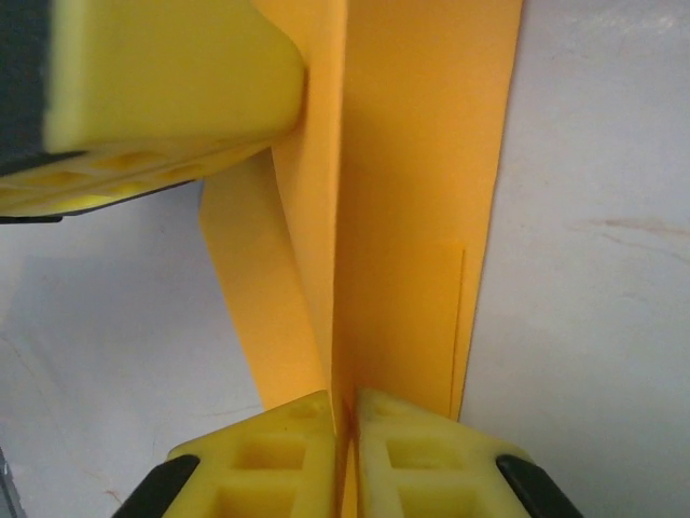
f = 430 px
Camera distance of the point at (318, 495) in centimeters?
It's roughly 5.5 cm from the lens.
The point at (617, 133) closer than the point at (356, 348)? Answer yes or no.
Yes
Tell me the distance between the camera and the point at (124, 366). Report lengths in centimeters.
Roughly 16.5 cm from the viewpoint.
Are the camera and the point at (341, 257) less than 4.4 cm apart? Answer yes or no.
No
between the point at (327, 475) and the point at (299, 342) which is further from camera
The point at (299, 342) is the more distant one.
